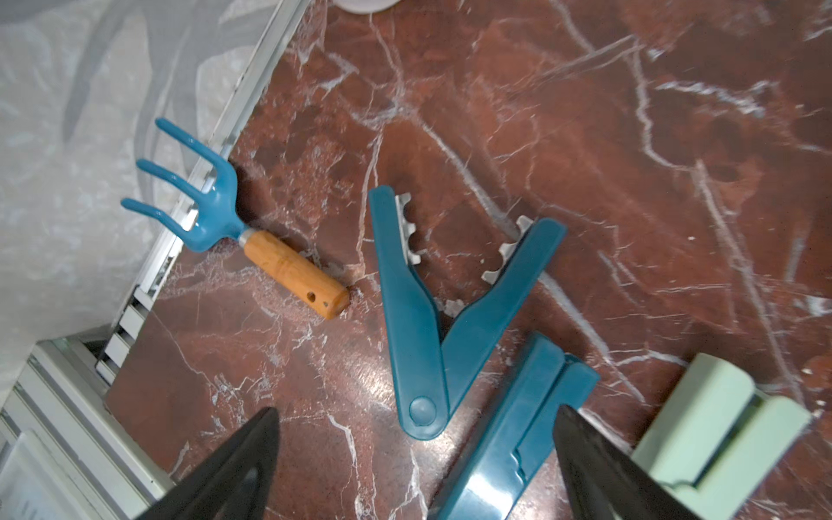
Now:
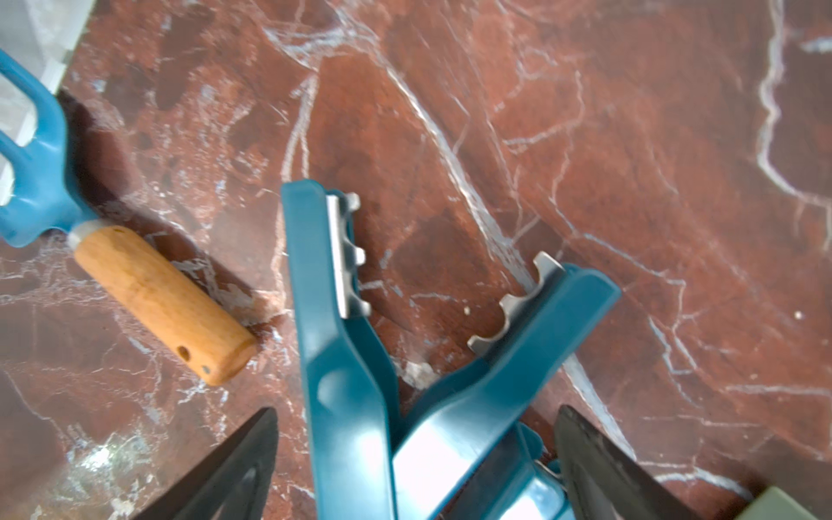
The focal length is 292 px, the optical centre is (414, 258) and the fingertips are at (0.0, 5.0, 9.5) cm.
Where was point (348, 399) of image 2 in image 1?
[413, 311]
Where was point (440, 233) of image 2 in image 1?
[460, 215]
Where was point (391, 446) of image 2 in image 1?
[439, 339]
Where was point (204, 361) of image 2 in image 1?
[324, 299]
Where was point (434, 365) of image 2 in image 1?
[464, 300]
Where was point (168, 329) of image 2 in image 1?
[301, 283]
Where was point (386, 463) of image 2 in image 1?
[437, 351]
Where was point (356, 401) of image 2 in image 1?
[418, 311]
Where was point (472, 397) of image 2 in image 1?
[486, 301]
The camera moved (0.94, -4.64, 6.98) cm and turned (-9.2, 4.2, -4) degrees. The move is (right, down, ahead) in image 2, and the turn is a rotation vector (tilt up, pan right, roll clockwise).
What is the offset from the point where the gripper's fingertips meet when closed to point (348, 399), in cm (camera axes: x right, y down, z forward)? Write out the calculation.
Same point in image 1: (413, 311)
Lens distortion: small
Without the rotation = (413, 311) rotated by (9.2, -4.2, 4) degrees = (390, 263)
Shift in y = 263 - 399 = -136 px
Pixels from centre = 263 - 258 = 5 px
Depth = (focal length * move down - pixels from centre * move ahead) / shift = (292 * (-4.64) - 5 * 6.98) / (-136) = (-1354.88 - 34.9) / (-136) = -1389.78 / (-136) = 10.2 cm
Right of the camera ≈ -2.3 cm
Down from the camera ≈ 4.6 cm
Offset = (right, down, depth) - fingertips = (-2.3, 4.6, 10.2) - (0.0, 5.0, 9.5) = (-2.3, -0.4, 0.7) cm
Between the fingers? maybe
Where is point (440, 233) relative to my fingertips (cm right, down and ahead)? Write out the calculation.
Same point in image 1: (460, 215)
Lens distortion: small
Without the rotation = (460, 215) rotated by (9.2, -4.2, 4) degrees = (444, 169)
Shift in y = 169 - 233 = -64 px
Pixels from centre = 169 - 258 = -89 px
Depth = (focal length * move down - pixels from centre * move ahead) / shift = (292 * (-4.64) - (-89) * 6.98) / (-64) = (-1354.88 - (-621.22)) / (-64) = -733.66 / (-64) = 11.5 cm
Right of the camera = (x - centre x) * depth / focal length = (440 - 414) * 11.5 / 292 = 1.0 cm
Down from the camera = (y - centre y) * depth / focal length = (233 - 258) * 11.5 / 292 = -1.0 cm
Offset = (right, down, depth) - fingertips = (1.0, -1.0, 11.5) - (0.0, 5.0, 9.5) = (1.0, -6.0, 2.0) cm
Between the fingers? no
